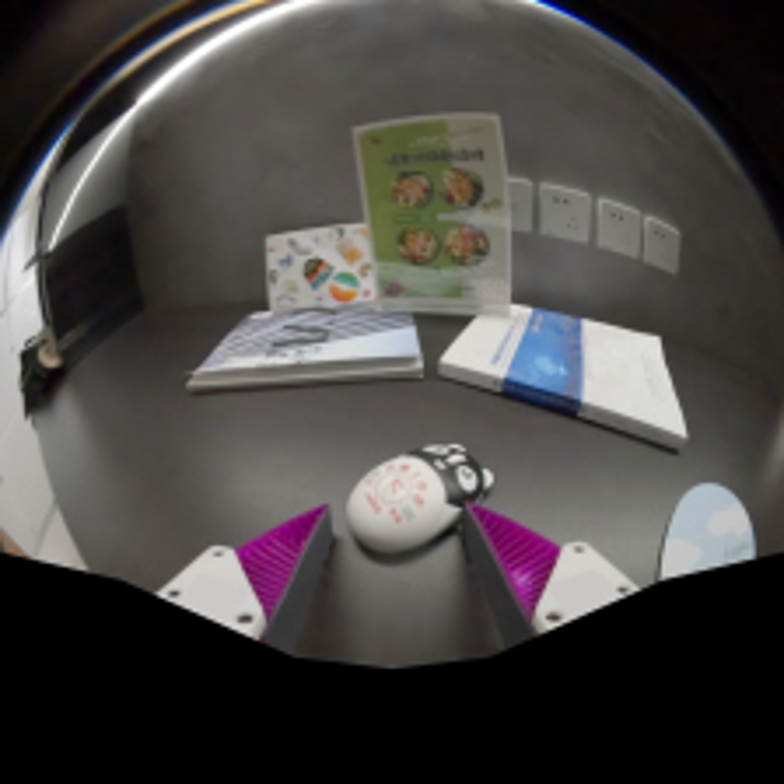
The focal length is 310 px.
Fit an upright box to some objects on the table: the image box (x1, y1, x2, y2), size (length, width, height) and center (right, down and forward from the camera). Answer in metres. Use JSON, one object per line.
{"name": "white panda mouse", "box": [346, 444, 494, 553], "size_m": [0.098, 0.054, 0.035], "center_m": [0.019, 0.071, 0.193]}

